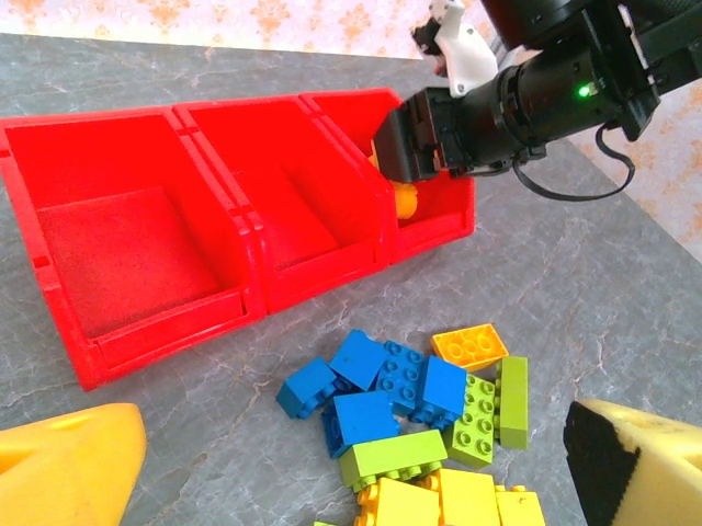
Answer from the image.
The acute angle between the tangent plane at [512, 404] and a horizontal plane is 30°.
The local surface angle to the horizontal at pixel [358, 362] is 1°.
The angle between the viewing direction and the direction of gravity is 43°.
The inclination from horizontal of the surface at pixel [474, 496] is 1°.
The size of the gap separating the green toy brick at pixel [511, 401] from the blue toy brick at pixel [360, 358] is 9.2 centimetres.
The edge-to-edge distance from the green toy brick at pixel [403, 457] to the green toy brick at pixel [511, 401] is 5.6 centimetres.
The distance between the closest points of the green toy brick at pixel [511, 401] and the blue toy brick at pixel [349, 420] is 8.4 centimetres.
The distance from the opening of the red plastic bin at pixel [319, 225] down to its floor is 7.8 centimetres.
